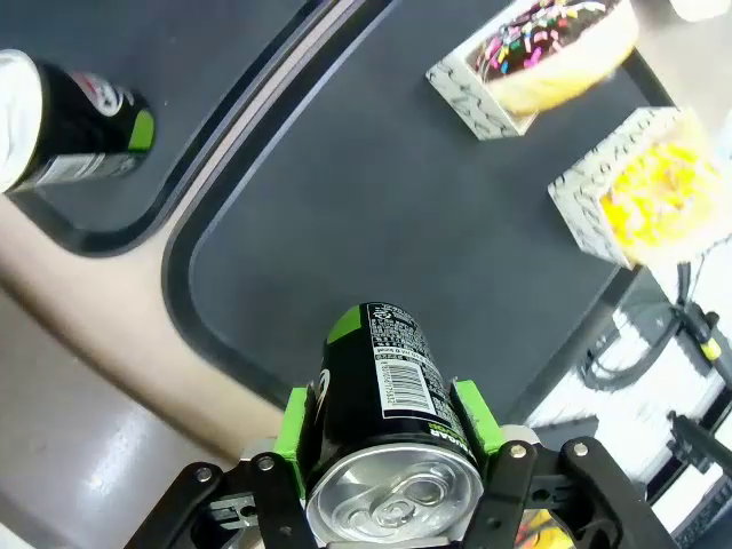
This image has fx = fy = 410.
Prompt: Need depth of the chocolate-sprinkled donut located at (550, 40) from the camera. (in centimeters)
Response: 14.2 cm

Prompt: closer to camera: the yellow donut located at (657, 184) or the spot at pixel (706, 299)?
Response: The yellow donut located at (657, 184)

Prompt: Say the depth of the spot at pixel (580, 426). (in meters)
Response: 0.501 m

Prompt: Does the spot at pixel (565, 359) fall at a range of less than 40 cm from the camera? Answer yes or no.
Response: Yes

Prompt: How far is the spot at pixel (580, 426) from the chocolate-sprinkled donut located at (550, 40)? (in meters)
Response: 0.505 m

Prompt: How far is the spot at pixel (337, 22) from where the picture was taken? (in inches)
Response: 7.9 in

